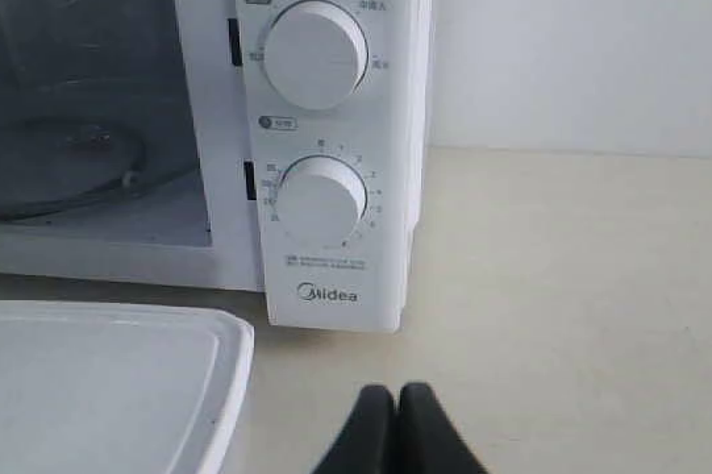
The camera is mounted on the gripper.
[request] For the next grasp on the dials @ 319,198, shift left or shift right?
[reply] left
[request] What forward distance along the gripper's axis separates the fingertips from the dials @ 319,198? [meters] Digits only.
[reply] 0.214
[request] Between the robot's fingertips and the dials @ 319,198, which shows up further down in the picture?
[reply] the robot's fingertips
